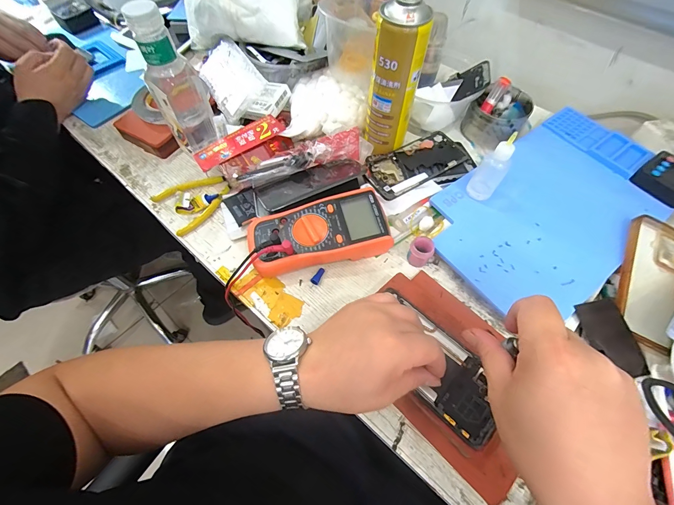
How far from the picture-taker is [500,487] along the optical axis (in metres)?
0.300

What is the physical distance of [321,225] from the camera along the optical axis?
40.6 centimetres

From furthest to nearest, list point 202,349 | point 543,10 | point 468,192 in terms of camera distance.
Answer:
point 543,10 > point 468,192 > point 202,349

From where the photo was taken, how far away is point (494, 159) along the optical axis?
0.397 metres

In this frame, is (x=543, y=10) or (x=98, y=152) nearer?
(x=98, y=152)

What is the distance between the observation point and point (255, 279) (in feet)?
1.366

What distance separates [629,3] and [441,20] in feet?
0.955

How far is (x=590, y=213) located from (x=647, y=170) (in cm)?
12.5

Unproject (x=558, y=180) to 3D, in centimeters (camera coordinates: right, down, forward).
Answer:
(32.4, -10.6, 46.2)

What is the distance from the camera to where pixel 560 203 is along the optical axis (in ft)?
1.450

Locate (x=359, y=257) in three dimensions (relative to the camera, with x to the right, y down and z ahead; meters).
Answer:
(0.030, 0.007, 0.421)

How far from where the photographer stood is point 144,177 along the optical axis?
51.0 cm

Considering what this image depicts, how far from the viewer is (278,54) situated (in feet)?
1.884

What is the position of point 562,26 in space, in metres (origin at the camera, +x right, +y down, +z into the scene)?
(0.415, -0.417, 0.581)

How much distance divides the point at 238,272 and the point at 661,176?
60.7 centimetres

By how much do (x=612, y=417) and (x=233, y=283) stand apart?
0.372 meters

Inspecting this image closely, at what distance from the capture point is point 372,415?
0.335m

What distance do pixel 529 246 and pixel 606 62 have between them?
44.2 centimetres

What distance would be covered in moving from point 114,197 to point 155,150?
16.7cm

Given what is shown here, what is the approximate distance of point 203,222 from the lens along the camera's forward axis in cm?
45.9

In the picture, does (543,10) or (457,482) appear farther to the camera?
(543,10)

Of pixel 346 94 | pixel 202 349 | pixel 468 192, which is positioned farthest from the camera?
pixel 346 94
